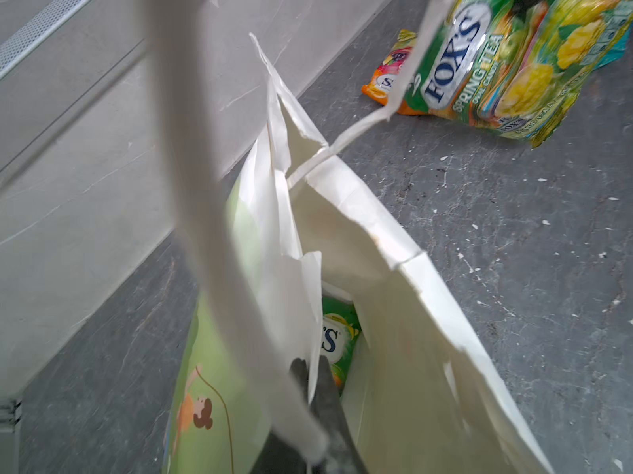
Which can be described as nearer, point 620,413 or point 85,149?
point 620,413

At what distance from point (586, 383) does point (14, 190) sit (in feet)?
2.239

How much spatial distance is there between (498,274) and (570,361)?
0.261ft

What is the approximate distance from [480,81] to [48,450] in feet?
2.306

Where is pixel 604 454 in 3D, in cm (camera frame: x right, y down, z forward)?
(20.3, 14.3, 19.9)

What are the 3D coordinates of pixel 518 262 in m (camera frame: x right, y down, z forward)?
(0.201, 0.023, 0.269)

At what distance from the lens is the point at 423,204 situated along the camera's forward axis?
0.335 m

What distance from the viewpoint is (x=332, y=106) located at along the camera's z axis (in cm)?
49.2

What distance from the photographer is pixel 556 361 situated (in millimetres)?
228

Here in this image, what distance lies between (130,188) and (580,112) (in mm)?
659

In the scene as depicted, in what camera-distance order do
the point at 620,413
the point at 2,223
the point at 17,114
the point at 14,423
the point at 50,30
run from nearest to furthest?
1. the point at 620,413
2. the point at 50,30
3. the point at 17,114
4. the point at 2,223
5. the point at 14,423

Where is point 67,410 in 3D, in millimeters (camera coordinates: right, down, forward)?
(-383, 249, 410)

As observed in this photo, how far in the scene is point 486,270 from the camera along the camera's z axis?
0.907 ft

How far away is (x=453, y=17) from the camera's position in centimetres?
23.9

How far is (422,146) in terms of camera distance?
1.226ft

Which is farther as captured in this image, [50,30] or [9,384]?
[9,384]

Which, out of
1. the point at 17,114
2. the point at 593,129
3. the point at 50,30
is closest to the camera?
the point at 50,30

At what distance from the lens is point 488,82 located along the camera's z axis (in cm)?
23.5

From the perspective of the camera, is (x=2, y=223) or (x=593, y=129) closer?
(x=593, y=129)

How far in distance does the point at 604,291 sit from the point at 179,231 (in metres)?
0.578

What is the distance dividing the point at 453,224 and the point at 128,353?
49.7 cm

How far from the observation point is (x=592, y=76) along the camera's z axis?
324mm

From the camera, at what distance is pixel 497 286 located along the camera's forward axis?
0.877ft
